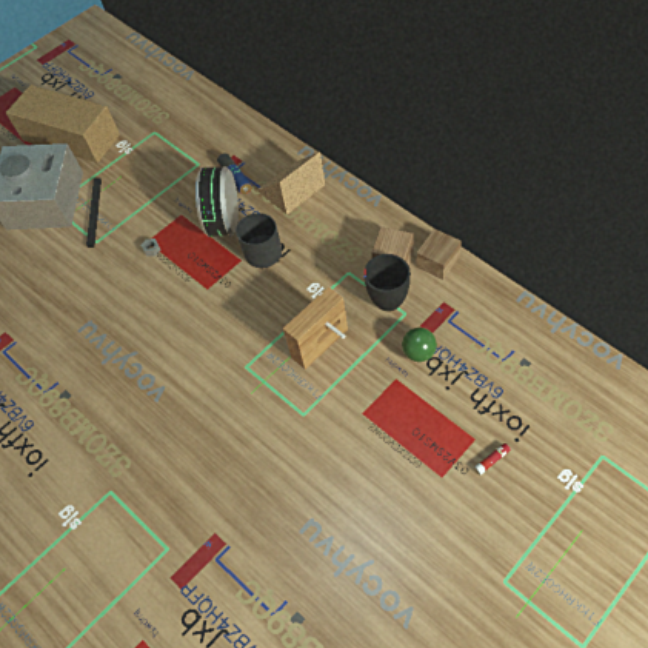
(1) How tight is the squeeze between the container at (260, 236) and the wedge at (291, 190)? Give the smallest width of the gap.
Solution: around 0.042 m
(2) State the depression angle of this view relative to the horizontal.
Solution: around 58 degrees
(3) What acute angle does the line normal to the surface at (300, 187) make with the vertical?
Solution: around 90 degrees
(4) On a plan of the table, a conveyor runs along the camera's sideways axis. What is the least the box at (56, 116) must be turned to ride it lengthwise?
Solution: around 24 degrees
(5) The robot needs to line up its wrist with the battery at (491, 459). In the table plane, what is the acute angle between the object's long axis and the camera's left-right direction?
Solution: around 36 degrees
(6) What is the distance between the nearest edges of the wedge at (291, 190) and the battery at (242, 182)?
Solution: around 0.007 m
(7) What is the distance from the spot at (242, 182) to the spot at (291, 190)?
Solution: around 0.076 m
